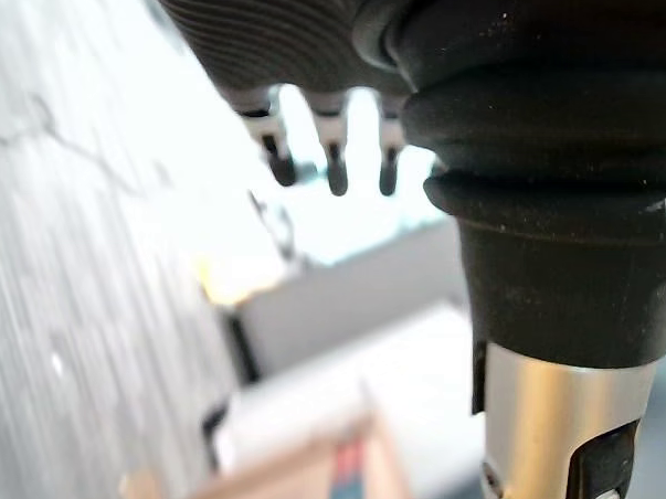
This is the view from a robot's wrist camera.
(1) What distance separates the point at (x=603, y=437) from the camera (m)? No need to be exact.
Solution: About 0.07 m
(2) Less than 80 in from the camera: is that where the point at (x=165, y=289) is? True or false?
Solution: True
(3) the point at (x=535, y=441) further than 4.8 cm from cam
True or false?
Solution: True
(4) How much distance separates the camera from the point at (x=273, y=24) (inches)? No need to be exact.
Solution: About 3 in
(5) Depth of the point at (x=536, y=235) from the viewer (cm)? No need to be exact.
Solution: About 6 cm
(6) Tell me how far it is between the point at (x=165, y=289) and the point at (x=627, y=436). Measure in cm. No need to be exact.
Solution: About 119 cm
